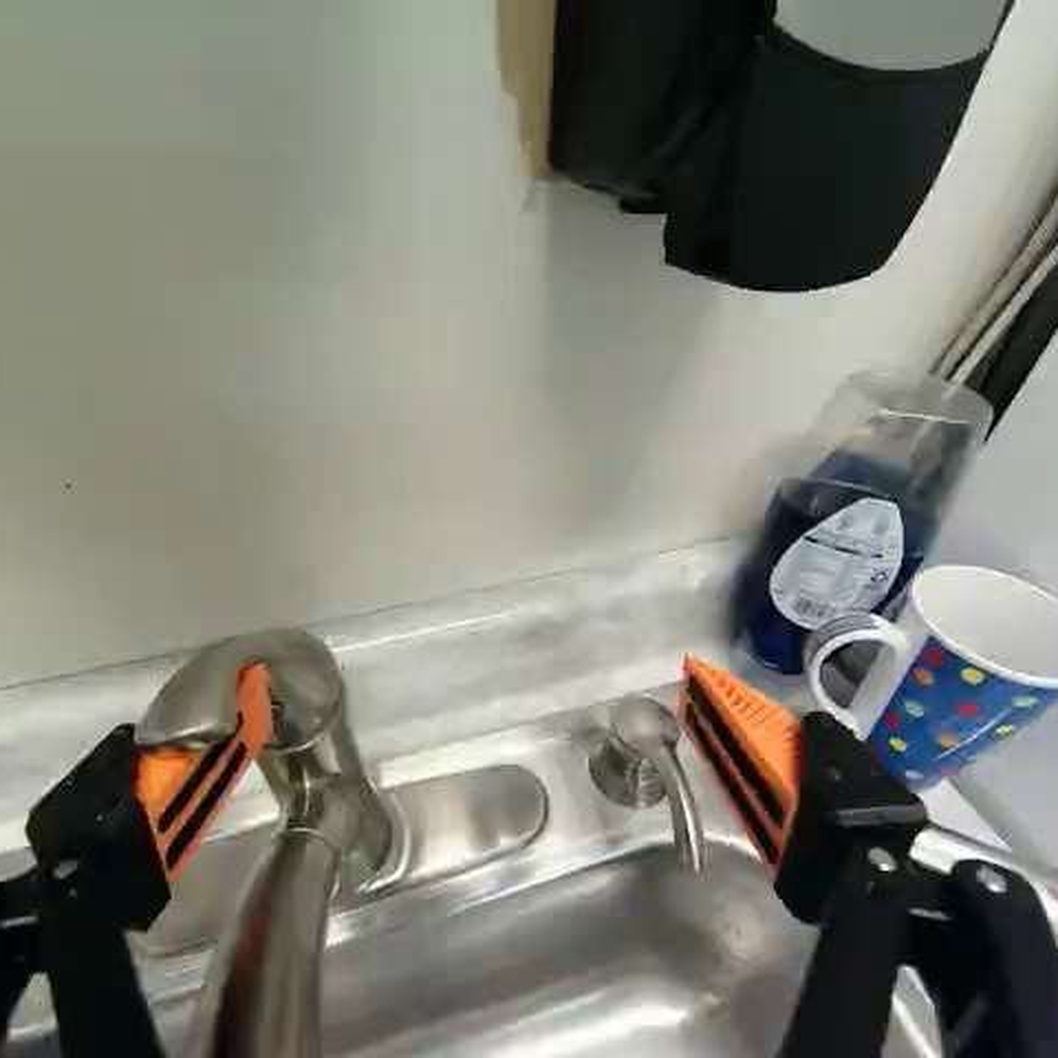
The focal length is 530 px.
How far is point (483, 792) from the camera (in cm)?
35.1
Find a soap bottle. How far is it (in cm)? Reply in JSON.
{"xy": [860, 501], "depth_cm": 29.7}
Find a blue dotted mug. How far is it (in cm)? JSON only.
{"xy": [984, 651], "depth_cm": 27.6}
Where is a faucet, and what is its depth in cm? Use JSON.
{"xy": [267, 1026], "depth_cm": 12.2}
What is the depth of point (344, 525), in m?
0.30
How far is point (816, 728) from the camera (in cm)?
12.9
